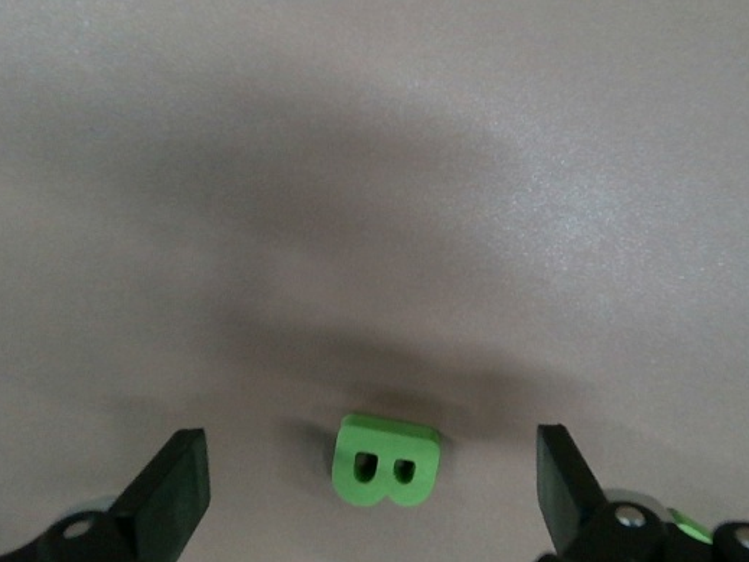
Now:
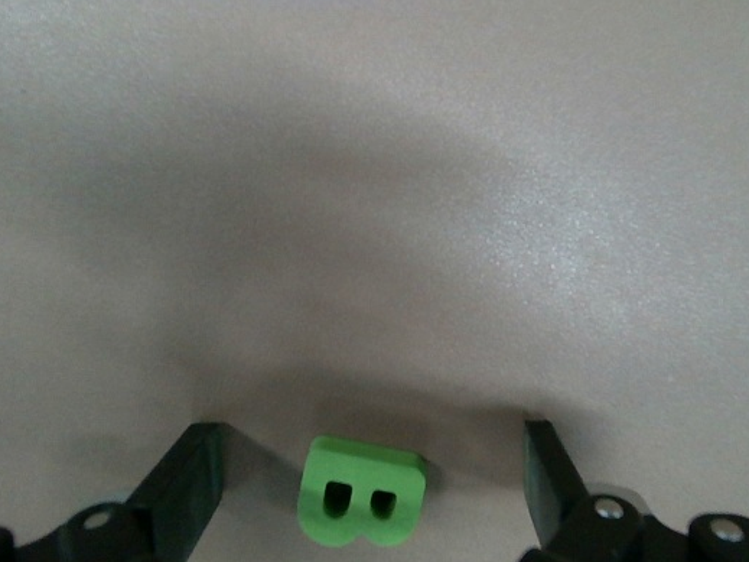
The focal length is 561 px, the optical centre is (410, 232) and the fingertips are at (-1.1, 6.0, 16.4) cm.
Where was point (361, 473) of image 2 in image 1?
[385, 445]
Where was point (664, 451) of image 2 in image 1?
[648, 423]
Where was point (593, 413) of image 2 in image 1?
[585, 391]
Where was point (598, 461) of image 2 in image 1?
[591, 434]
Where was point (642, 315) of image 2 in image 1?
[627, 306]
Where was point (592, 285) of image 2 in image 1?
[581, 280]
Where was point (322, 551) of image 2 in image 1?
[353, 509]
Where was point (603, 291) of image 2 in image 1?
[592, 285]
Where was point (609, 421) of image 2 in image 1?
[599, 397]
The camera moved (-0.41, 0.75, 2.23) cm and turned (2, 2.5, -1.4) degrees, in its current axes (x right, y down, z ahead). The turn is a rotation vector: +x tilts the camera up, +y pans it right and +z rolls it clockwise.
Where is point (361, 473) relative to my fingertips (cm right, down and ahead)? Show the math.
Match in image 1: (385, 445)
Lens distortion: small
Without the rotation = (385, 445) rotated by (-2, -2.5, 1.4) degrees = (354, 467)
Parallax in x = 354 − 361 = -7 px, too small to triangulate
Depth by eye ≈ 14.0 cm
Right of the camera = (x − centre x) × depth / focal length = (361 − 410) × 14.0 / 561 = -1.2 cm
Down from the camera = (y − centre y) × depth / focal length = (473 − 232) × 14.0 / 561 = 6.0 cm
From the fingertips = (right, down, depth) − fingertips = (-1.2, 6.0, 14.0) − (-1.1, 6.0, 16.4) = (-0.1, 0.0, -2.4) cm
Would the fingertips close on that exact spot? yes
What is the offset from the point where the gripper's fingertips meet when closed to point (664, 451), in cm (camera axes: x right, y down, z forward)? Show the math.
Match in image 1: (648, 423)
Lens distortion: small
Without the rotation = (648, 423) rotated by (-2, -2.5, 1.4) degrees = (618, 447)
Parallax in x = 618 − 664 = -46 px
Pixels from centre = 618 − 410 = 208 px
Depth = (focal length × move right − pixels from centre × move ahead) / parallax = (561 × (-0.41) − 208 × 2.23) / (-46) = (-230.01 − 463.84) / (-46) = -693.85 / (-46) = 15.1 cm
Right of the camera = (x − centre x) × depth / focal length = (664 − 410) × 15.1 / 561 = 6.8 cm
Down from the camera = (y − centre y) × depth / focal length = (451 − 232) × 15.1 / 561 = 5.9 cm
From the fingertips = (right, down, depth) − fingertips = (6.8, 5.9, 15.1) − (-1.1, 6.0, 16.4) = (7.9, -0.1, -1.3) cm
Would the fingertips close on that exact spot? no
